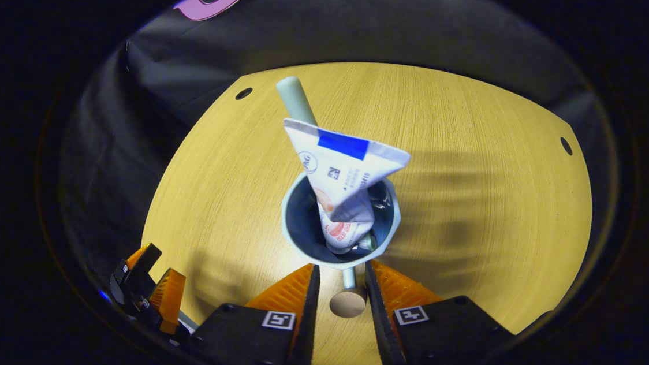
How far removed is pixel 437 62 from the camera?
271mm

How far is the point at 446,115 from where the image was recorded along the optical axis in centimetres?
25.4

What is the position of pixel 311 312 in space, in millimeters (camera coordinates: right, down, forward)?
(-9, 80, 77)

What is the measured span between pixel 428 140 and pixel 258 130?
0.308m

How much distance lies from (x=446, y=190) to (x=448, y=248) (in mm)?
86

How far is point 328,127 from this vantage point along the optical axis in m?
0.300

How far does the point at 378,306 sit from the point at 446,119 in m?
0.322

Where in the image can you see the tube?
(343, 170)

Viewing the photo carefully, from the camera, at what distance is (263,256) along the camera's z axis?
0.229 meters

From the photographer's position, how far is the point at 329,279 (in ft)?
0.641

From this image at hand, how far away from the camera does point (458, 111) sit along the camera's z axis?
0.822 feet

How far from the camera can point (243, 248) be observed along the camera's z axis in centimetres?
24.0

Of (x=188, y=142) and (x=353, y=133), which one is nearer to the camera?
(x=353, y=133)

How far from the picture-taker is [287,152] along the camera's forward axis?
29.7cm

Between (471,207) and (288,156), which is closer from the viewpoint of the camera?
(471,207)

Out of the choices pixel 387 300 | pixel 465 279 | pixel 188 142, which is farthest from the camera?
pixel 188 142

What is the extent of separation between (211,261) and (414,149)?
38.4cm

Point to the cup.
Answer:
(297, 231)

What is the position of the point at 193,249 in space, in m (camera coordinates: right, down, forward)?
(-0.249, 0.139, 0.258)
